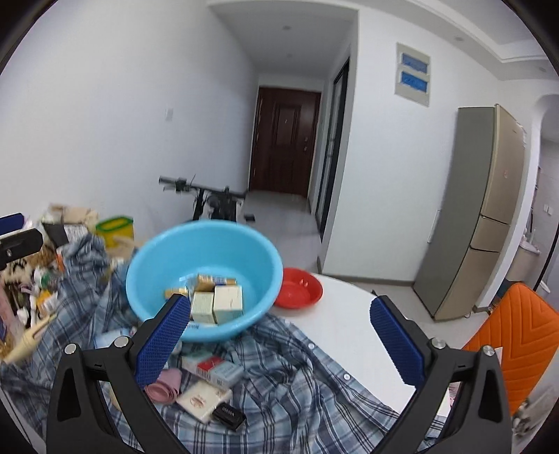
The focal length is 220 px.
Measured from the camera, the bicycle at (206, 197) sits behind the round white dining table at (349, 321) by 0.64 metres.
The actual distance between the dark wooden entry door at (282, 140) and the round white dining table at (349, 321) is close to 4.03 metres.
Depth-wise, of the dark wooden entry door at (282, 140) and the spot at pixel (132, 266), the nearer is the spot at pixel (132, 266).
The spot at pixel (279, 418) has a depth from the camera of 0.23 metres.
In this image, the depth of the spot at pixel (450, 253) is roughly 1.30 metres.
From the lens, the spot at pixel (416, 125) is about 1.25 metres away.
